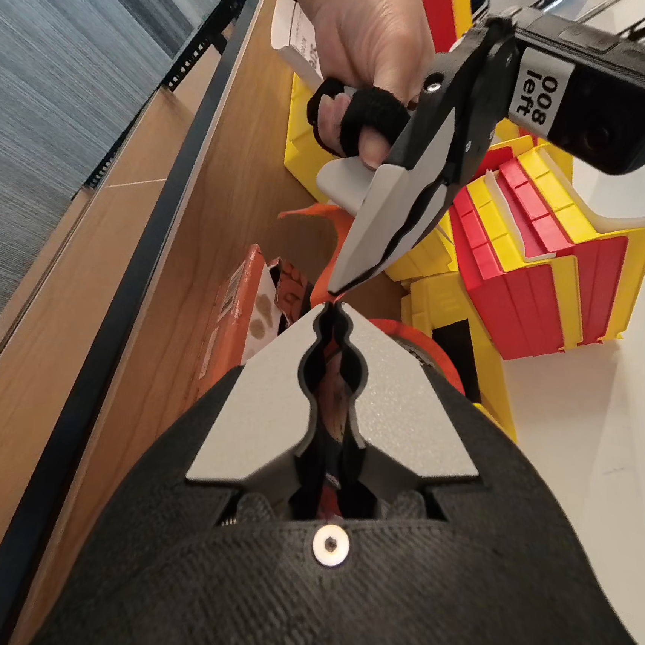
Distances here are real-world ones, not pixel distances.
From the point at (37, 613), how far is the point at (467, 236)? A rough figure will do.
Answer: roughly 52 centimeters
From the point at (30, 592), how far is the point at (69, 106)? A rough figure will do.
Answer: roughly 183 centimeters
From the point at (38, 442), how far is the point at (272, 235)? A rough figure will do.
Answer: roughly 54 centimeters
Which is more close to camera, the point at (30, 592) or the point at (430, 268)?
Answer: The point at (30, 592) is in front.
